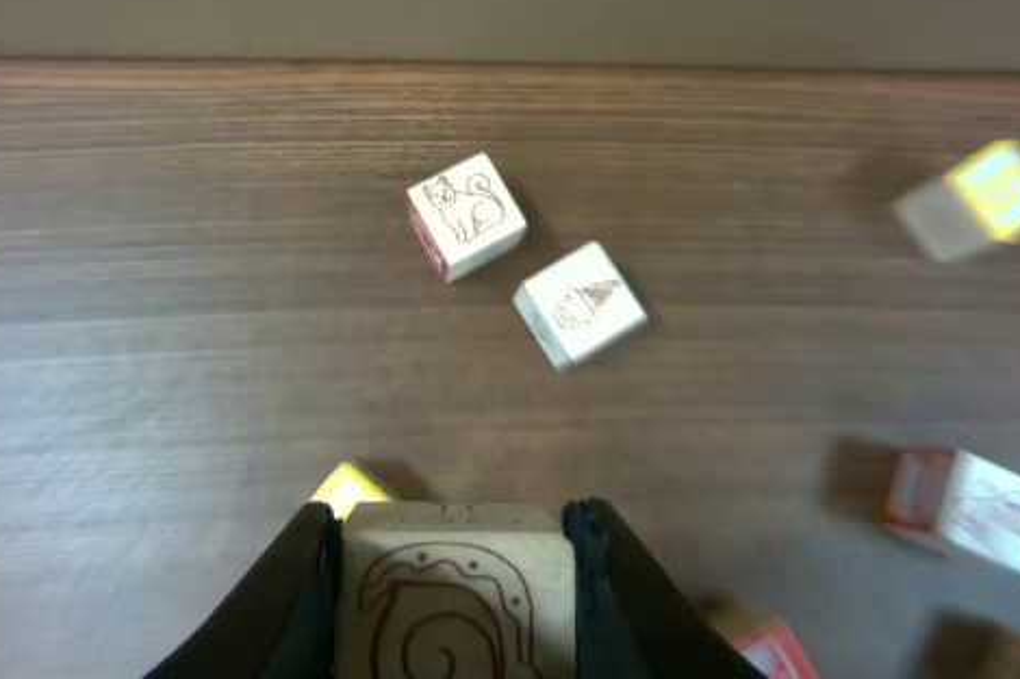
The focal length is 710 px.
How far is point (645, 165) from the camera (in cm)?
27.2
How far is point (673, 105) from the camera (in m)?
0.278
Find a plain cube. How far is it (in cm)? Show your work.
Location: (964, 506)
Endpoints: (962, 549), (990, 463)
Apparent span = sqrt((990 - 962)^2 + (549 - 463)^2) = 90 px
Real span ≈ 2.9 cm
Depth = focal length * real span / apparent span = 710 * 2.9 / 90 = 22.9 cm
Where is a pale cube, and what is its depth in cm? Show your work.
Location: (459, 580)
Endpoints: (341, 591), (574, 591)
Apparent span = 574 - 341 = 233 px
Real span ≈ 2.8 cm
Depth = focal length * real span / apparent span = 710 * 2.8 / 233 = 8.5 cm
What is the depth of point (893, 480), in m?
0.249
